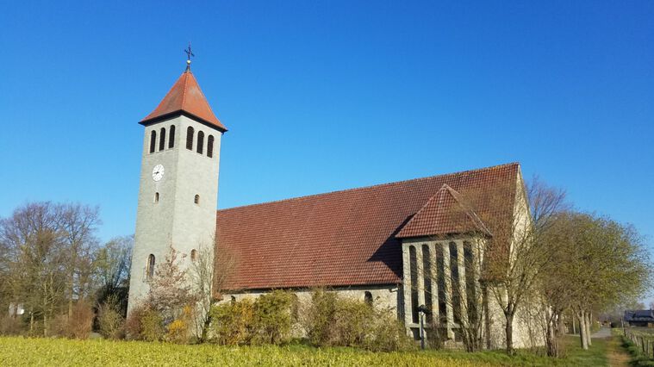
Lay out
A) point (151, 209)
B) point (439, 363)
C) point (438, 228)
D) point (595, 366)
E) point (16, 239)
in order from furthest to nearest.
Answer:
point (16, 239), point (151, 209), point (438, 228), point (595, 366), point (439, 363)

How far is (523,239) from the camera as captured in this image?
20234mm

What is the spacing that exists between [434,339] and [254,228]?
1584cm

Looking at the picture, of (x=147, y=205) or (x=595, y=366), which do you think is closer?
(x=595, y=366)

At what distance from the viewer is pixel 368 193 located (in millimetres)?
31250

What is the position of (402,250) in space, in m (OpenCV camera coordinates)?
(3.61, 3.18, 24.20)

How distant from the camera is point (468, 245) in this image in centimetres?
2136

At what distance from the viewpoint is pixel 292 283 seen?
27.3m

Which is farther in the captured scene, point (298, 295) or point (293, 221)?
point (293, 221)

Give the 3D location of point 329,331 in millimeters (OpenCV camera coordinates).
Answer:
(102, 5809, 19984)

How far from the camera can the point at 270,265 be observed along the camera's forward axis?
2952 centimetres

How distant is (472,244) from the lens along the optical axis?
68.3 feet

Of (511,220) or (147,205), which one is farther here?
(147,205)

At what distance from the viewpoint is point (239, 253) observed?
3138cm

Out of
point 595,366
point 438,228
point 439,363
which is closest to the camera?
point 439,363

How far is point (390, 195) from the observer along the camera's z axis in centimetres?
2989

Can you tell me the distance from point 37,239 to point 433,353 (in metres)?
35.3

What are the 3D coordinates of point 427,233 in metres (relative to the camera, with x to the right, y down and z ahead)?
(4.60, 2.30, 23.20)

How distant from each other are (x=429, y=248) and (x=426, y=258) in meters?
0.52

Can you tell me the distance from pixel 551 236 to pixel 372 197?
11.7 meters

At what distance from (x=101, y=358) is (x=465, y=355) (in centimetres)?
1159

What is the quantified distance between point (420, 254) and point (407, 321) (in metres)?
3.10

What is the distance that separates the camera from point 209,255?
96.6ft
